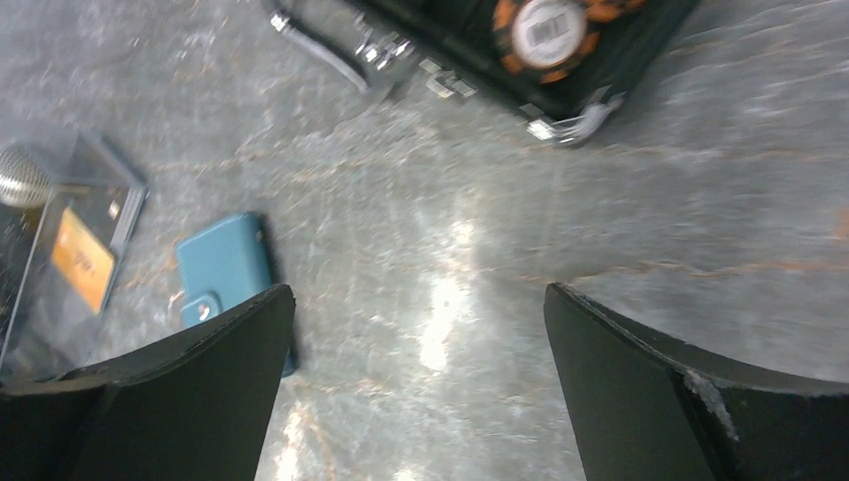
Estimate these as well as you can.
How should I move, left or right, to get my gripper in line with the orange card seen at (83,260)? Left, I think.
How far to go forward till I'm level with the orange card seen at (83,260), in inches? 5.7 in ahead.
